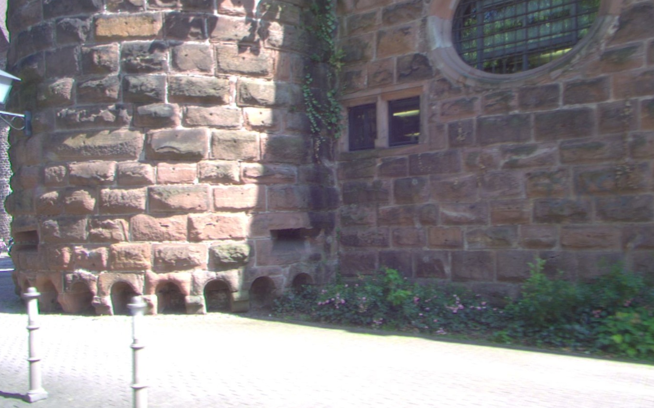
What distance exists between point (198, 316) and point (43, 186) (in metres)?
3.36

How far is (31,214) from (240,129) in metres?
3.87

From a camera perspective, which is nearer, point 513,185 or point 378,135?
point 513,185

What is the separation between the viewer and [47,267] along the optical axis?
822 centimetres

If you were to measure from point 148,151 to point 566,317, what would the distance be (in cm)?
649

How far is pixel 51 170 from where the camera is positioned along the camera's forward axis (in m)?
8.15

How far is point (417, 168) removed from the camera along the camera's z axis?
7.76 m

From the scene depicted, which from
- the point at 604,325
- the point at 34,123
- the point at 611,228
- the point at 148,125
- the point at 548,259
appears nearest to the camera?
the point at 604,325

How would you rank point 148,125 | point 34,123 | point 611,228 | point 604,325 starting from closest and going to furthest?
point 604,325, point 611,228, point 148,125, point 34,123

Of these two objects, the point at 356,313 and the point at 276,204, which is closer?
the point at 356,313

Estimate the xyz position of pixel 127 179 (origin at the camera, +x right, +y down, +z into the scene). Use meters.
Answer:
(-3.05, -0.34, 7.70)

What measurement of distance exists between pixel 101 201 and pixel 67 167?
32.8 inches

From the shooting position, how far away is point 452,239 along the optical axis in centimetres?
736

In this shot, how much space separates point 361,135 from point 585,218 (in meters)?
4.17

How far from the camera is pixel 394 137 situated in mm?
8260

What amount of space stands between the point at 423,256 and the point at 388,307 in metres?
1.25

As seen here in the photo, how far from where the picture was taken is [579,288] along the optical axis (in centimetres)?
619

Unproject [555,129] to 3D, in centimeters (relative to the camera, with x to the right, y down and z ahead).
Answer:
(324, -102, 649)

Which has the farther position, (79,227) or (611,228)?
(79,227)

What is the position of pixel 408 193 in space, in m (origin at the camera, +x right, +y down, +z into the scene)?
(1.36, -0.17, 7.78)

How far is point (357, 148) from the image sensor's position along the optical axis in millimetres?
8679

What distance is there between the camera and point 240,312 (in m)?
7.88

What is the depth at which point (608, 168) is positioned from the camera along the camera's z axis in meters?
6.05
